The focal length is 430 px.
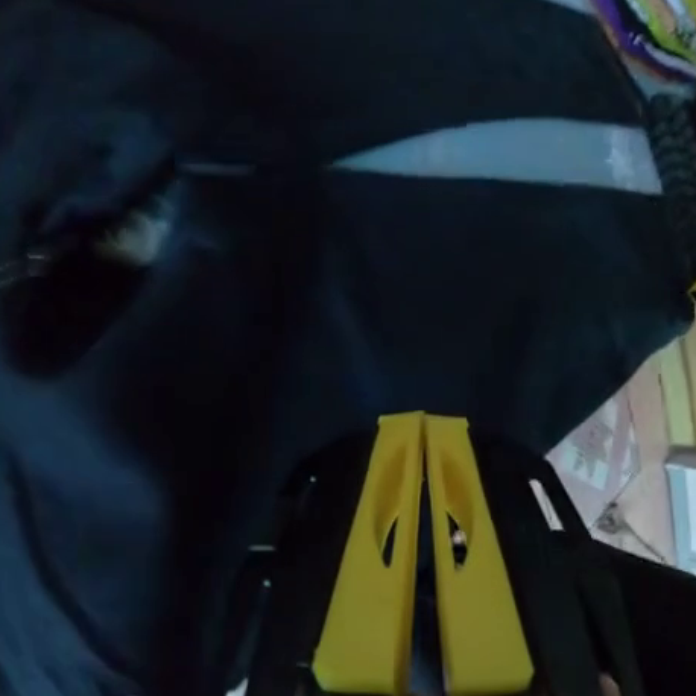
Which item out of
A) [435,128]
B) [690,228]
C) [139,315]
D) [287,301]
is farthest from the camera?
[690,228]

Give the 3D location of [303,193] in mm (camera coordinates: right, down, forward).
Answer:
(-38, -122, 334)

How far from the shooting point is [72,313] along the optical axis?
234mm

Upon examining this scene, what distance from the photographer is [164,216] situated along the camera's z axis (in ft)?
0.874

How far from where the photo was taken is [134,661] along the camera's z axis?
0.202 m

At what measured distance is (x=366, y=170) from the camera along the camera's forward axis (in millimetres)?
382

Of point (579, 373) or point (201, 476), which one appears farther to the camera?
point (579, 373)

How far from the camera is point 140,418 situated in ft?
0.729

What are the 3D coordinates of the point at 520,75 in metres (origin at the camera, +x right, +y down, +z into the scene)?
(0.223, -0.404, 0.522)

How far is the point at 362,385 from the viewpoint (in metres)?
0.352

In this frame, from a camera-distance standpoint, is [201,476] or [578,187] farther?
[578,187]

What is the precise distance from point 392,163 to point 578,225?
0.921 ft

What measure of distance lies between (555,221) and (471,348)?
9.17 inches

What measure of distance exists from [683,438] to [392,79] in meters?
2.441

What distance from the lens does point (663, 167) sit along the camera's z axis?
68.3cm

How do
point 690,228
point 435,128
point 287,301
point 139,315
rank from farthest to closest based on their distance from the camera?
point 690,228 > point 435,128 > point 287,301 > point 139,315

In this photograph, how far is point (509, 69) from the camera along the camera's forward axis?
51.3 centimetres

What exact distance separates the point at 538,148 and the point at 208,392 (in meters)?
0.521

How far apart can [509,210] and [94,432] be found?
1.471 ft

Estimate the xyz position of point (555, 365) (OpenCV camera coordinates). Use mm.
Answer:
(234, 14, 447)

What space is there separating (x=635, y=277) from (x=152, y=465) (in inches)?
26.37

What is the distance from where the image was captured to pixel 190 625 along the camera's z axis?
23.9 cm

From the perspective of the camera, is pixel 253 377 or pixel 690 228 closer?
pixel 253 377
